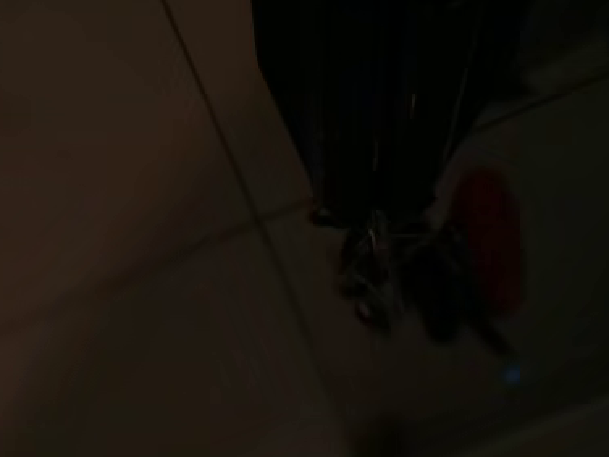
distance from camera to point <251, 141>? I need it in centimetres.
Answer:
64.8
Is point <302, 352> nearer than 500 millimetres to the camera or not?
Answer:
no
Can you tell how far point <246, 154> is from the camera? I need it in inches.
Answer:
25.6
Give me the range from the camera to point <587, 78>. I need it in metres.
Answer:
0.626
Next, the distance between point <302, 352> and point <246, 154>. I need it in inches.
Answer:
8.4
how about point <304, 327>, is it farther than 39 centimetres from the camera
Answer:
yes
